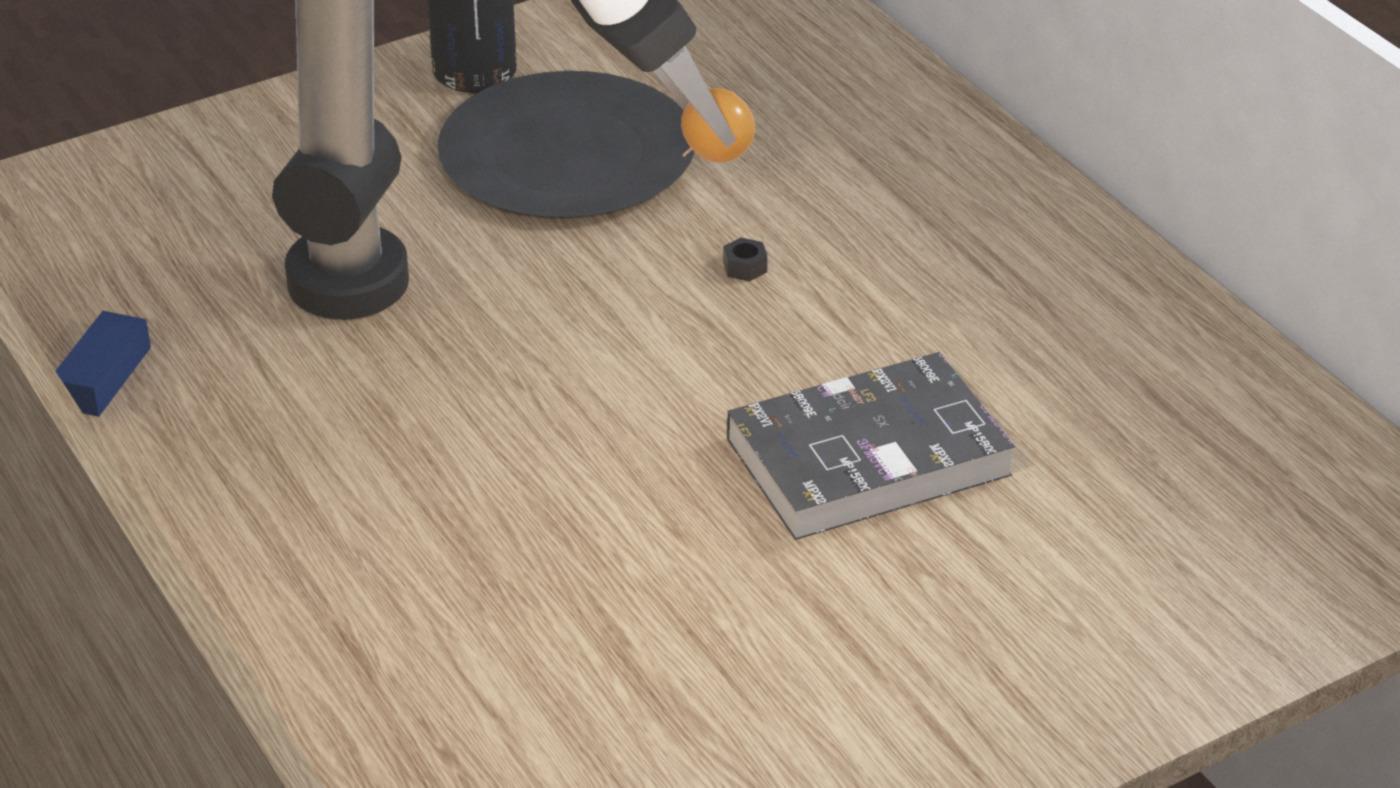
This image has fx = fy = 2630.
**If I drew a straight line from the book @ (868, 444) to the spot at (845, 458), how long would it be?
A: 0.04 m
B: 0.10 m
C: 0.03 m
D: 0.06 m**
C: 0.03 m

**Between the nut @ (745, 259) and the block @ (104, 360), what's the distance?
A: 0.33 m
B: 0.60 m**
B: 0.60 m

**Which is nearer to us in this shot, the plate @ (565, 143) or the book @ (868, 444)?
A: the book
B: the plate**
A: the book

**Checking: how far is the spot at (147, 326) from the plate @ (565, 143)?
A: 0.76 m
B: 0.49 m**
B: 0.49 m

